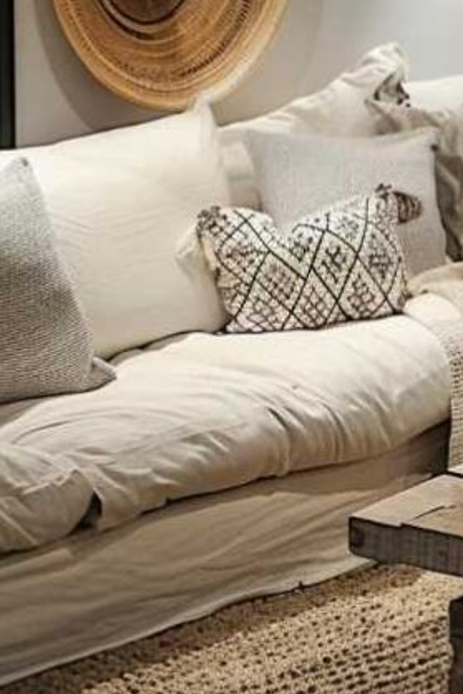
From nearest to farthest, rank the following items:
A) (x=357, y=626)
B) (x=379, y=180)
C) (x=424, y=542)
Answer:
(x=424, y=542) < (x=357, y=626) < (x=379, y=180)

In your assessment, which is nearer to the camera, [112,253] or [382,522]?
[382,522]

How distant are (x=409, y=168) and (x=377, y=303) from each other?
0.56 meters

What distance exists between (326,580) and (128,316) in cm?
74

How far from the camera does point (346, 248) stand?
4711 millimetres

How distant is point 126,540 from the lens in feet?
12.8

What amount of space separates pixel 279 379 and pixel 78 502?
26.1 inches

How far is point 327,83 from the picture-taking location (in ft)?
19.2

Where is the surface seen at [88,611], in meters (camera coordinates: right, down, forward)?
(-0.26, 0.49, 3.84)

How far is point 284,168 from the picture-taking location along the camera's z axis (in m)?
5.05

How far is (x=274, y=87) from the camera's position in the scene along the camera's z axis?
5.72 metres

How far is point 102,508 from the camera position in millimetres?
3799

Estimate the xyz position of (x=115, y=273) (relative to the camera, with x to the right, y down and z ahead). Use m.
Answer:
(-0.26, -0.17, 4.59)

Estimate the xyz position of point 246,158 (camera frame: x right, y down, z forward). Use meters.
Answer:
(0.04, -0.48, 5.18)

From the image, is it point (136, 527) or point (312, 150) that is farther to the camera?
point (312, 150)

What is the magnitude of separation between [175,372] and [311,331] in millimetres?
484

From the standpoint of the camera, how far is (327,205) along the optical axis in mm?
4969

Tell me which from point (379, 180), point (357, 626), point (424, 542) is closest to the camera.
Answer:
point (424, 542)

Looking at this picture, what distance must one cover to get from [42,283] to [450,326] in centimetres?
102

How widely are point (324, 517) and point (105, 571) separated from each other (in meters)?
0.62

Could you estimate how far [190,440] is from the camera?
3.98m

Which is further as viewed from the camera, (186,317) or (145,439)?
(186,317)

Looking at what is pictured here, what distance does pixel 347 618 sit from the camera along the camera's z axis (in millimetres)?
4113
